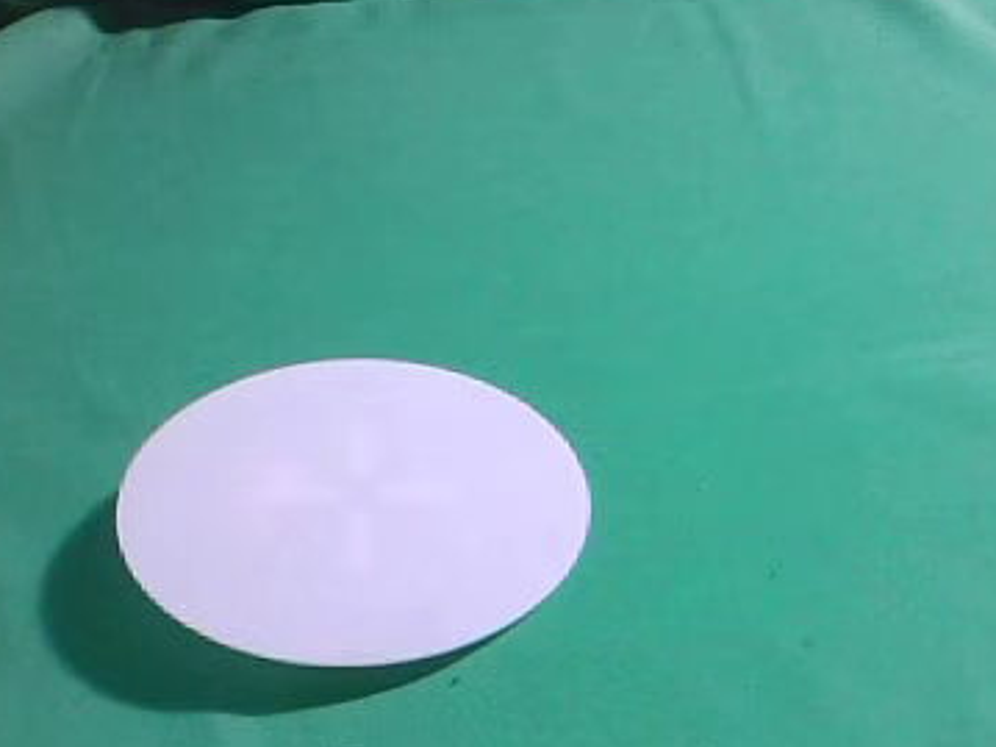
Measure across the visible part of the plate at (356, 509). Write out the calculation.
Real size: about 10.8 cm
Edges: (117, 512), (589, 512)
Size in the image = 589 - 117 = 472 px
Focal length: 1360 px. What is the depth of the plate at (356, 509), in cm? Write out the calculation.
Depth = focal length * real size / size in the image = 1360 * 10.8 / 472 = 31.1 cm
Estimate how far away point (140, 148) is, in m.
0.486
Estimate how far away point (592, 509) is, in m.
0.326
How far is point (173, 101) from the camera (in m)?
0.515
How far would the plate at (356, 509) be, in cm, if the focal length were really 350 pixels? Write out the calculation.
Depth = focal length * real size / size in the image = 350 * 10.8 / 472 = 8.0 cm
